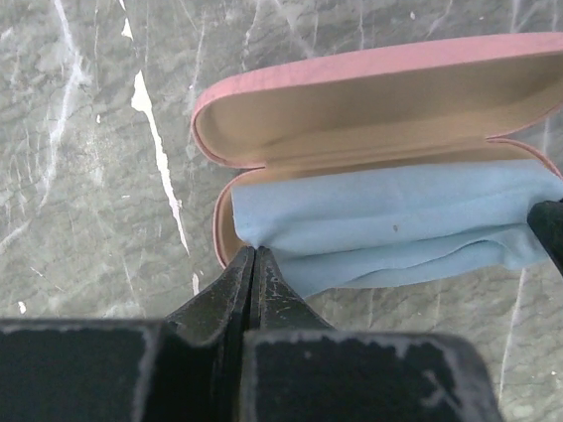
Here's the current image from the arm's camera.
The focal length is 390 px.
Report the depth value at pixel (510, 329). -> Around 20.5 cm.
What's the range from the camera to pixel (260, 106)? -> Around 15.9 cm.
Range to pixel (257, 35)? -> Around 20.5 cm.
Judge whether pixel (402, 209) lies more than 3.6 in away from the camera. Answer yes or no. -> Yes.
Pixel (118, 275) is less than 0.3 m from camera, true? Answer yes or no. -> Yes.
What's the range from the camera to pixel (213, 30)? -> Around 20.5 cm.
